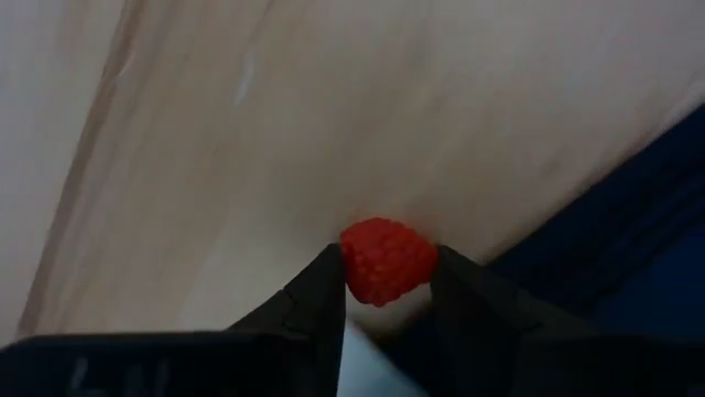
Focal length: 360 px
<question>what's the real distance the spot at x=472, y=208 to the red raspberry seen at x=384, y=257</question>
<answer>3.4 centimetres</answer>
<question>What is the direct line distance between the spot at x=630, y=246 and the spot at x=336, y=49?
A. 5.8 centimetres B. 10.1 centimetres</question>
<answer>B.</answer>
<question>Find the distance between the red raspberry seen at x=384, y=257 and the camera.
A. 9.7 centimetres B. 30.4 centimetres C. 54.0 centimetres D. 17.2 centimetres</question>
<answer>A.</answer>
